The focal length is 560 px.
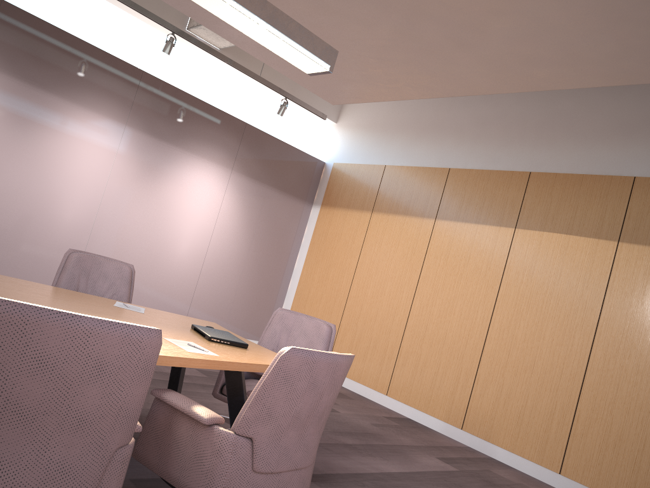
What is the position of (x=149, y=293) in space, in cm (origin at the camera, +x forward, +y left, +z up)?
(715, 223, -63)

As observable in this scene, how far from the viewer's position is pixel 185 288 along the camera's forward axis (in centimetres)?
747

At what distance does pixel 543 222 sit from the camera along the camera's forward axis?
5.98 meters

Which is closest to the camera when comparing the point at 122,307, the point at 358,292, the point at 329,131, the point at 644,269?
the point at 122,307

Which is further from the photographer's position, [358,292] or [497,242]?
[358,292]

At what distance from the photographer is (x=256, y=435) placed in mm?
2008

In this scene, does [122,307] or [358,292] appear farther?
[358,292]

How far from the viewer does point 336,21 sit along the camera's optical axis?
4197mm

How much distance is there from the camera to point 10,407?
1.35m

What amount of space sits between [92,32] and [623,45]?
18.6ft

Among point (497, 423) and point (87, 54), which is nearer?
point (497, 423)

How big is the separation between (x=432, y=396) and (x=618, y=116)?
3552 millimetres

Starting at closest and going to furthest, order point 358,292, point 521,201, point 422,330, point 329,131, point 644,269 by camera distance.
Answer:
point 644,269 → point 521,201 → point 422,330 → point 358,292 → point 329,131

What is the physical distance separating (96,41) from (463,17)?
4.76 metres

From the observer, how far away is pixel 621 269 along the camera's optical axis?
531 cm

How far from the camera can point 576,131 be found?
5.99m

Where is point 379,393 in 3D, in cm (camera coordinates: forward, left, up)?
(691, -67, -183)

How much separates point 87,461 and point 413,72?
4.01 m

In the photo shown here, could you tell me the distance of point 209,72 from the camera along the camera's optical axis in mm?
7642

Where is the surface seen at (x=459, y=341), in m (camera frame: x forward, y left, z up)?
(6.31, -1.51, -1.09)

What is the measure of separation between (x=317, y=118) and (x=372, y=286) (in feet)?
9.85

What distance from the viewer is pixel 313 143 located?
8997 mm

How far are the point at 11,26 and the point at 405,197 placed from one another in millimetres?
4862
